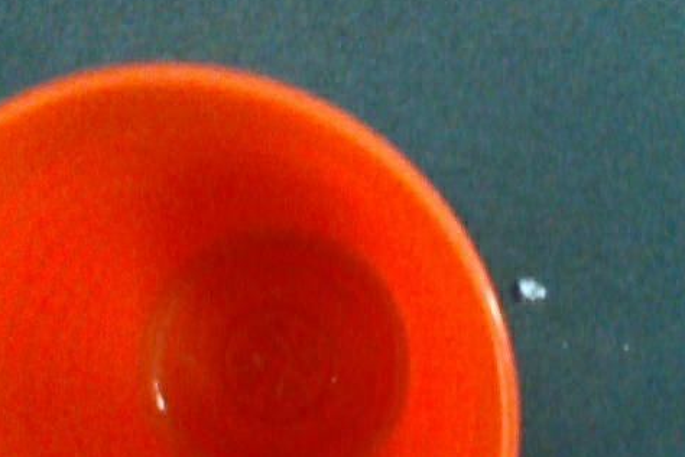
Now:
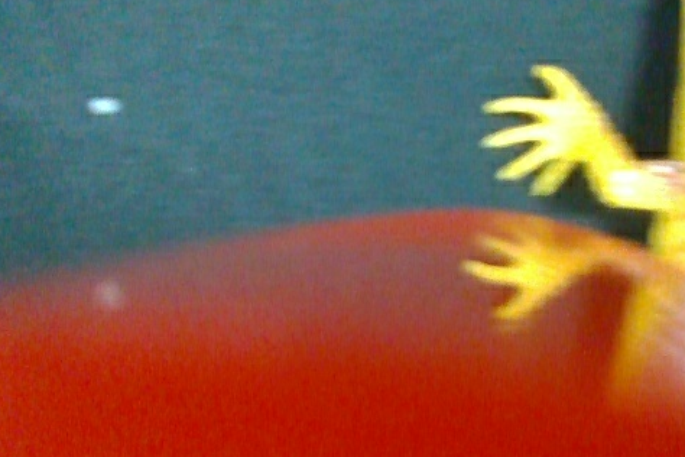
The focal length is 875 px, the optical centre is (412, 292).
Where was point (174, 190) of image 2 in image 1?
[613, 373]
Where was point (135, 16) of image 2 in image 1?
[554, 186]
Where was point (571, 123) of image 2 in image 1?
out of view
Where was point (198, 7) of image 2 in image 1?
[624, 169]
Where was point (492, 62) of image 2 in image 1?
out of view
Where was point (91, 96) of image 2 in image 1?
[513, 278]
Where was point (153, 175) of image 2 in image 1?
[589, 359]
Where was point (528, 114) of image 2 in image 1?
out of view
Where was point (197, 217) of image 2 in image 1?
[642, 401]
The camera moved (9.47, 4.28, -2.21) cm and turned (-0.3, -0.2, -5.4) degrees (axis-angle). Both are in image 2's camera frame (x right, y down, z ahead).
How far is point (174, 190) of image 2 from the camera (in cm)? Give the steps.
Same point in image 1: (613, 373)
Lens distortion: small
Corrected for the turn = (613, 373) rotated by (0.3, 0.2, 5.4) degrees = (608, 387)
Disparity in x = 608 - 174 = 434 px
Pixels from centre = 608 - 412 = 196 px
Depth = (focal length · move right - pixels from centre · move ahead) / disparity = (875 · 9.47 - 196 · (-2.21)) / 434 = (8286.25 - (-433.16)) / 434 = 8719.41 / 434 = 20.1 cm
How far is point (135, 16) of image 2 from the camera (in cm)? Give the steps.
Same point in image 1: (554, 186)
Lens distortion: small
Corrected for the turn = (554, 186) rotated by (0.3, 0.2, 5.4) degrees = (567, 195)
Disparity in x = 567 - 135 = 432 px
Pixels from centre = 567 - 412 = 155 px
Depth = (focal length · move right - pixels from centre · move ahead) / disparity = (875 · 9.47 - 155 · (-2.21)) / 432 = (8286.25 - (-342.55)) / 432 = 8628.8 / 432 = 20.0 cm
